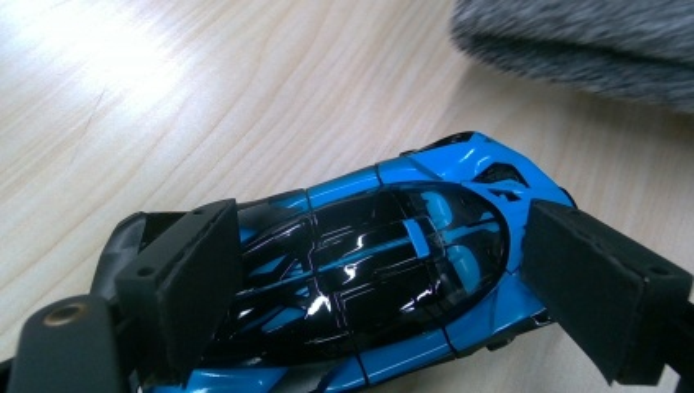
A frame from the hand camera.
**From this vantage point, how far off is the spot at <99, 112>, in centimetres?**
16.4 centimetres

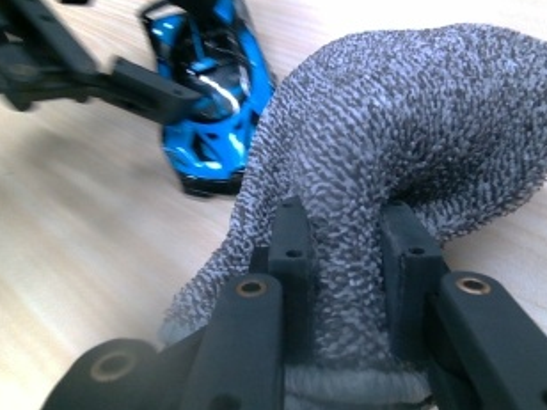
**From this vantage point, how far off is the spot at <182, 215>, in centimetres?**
20.3 centimetres

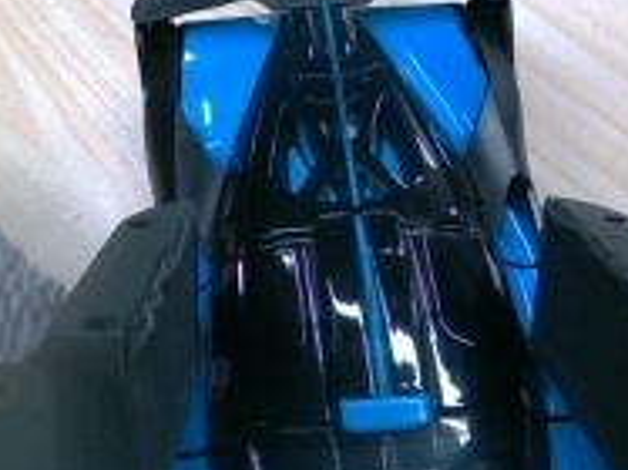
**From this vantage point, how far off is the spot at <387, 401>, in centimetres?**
8.1 centimetres

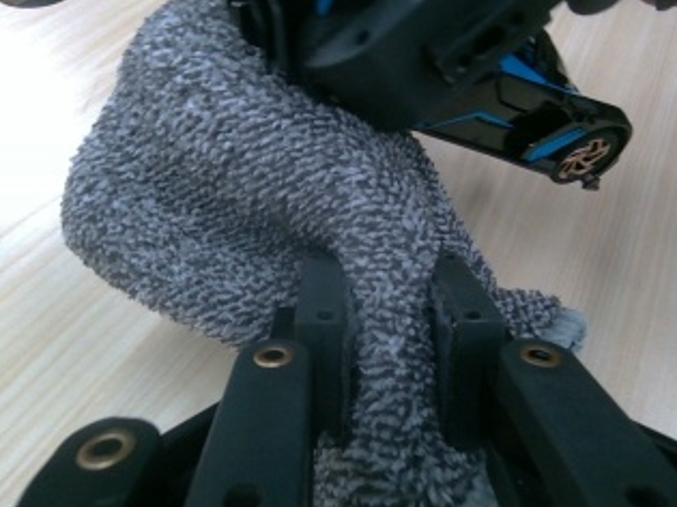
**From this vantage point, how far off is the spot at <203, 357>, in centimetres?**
17.0 centimetres

